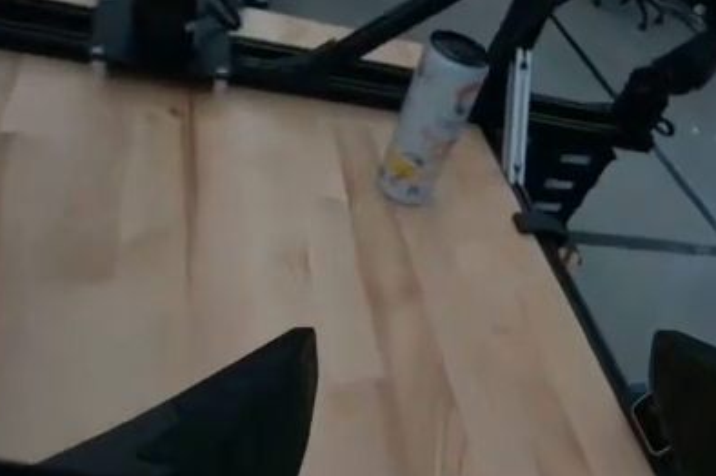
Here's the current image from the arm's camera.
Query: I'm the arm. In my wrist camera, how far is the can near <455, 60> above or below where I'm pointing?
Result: 4.5 cm up.
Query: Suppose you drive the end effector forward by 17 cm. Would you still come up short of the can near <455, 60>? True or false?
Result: True.
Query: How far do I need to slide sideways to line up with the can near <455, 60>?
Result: 0.4 cm left.
